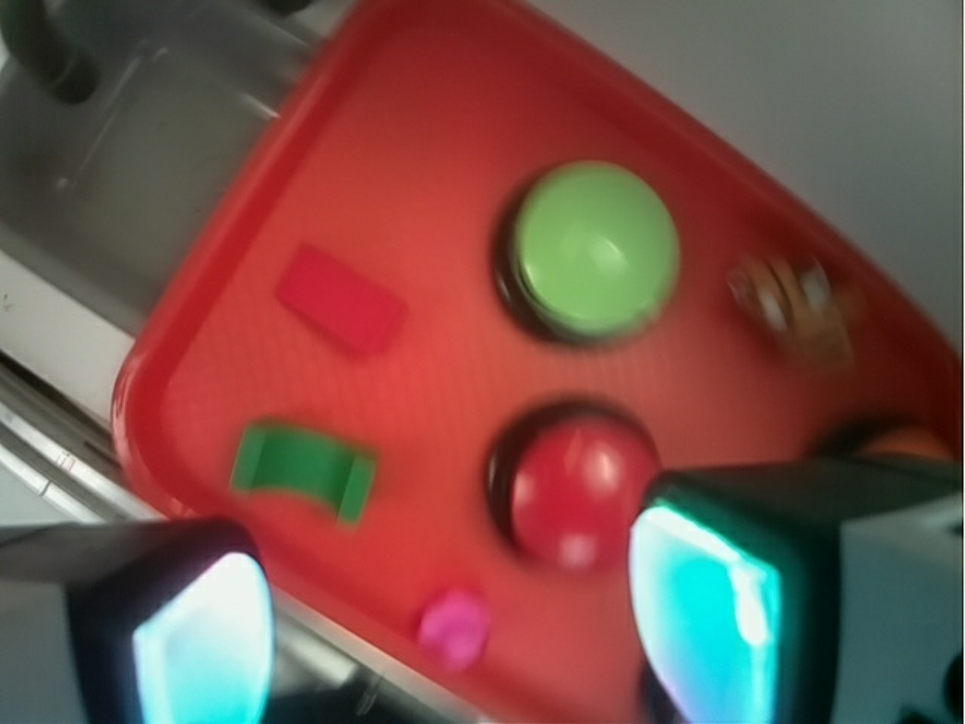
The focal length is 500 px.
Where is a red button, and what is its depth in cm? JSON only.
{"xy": [584, 474], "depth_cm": 23.2}
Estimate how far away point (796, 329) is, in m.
0.235
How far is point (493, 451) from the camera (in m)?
0.250
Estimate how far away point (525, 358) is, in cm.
25.2
